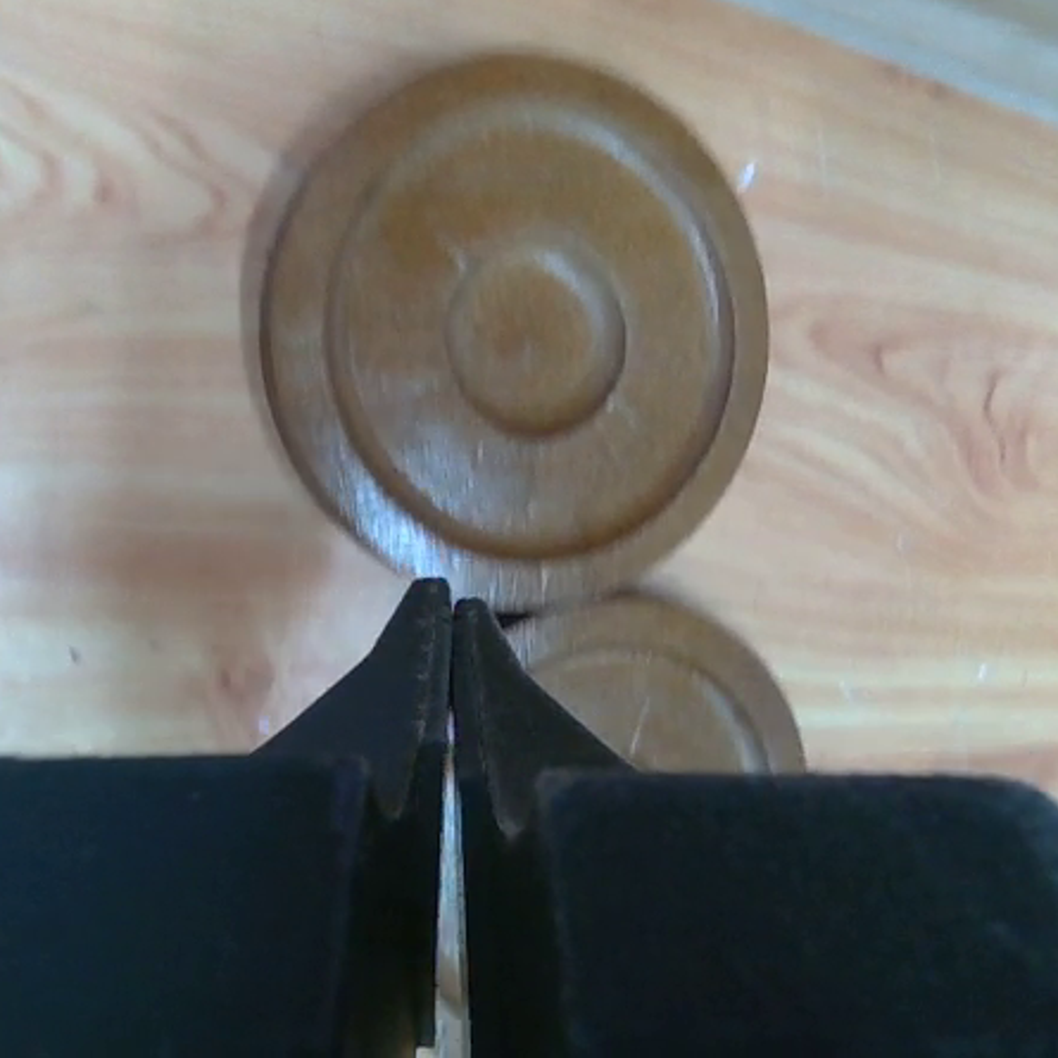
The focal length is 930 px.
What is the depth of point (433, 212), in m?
0.177
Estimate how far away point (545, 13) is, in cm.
19.0
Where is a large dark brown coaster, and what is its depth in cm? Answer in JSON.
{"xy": [517, 315], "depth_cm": 18.6}
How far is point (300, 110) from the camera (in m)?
0.174
